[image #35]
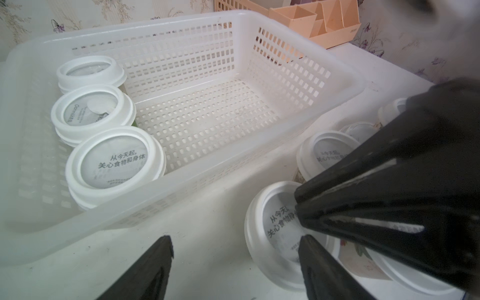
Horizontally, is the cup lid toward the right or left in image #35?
Left
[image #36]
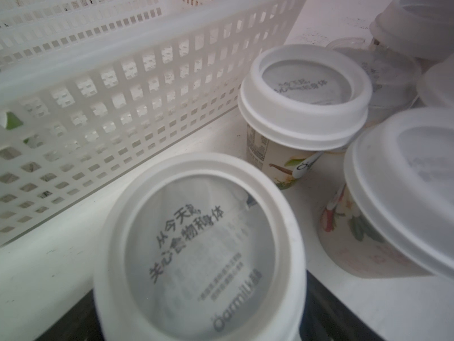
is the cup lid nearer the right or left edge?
Right
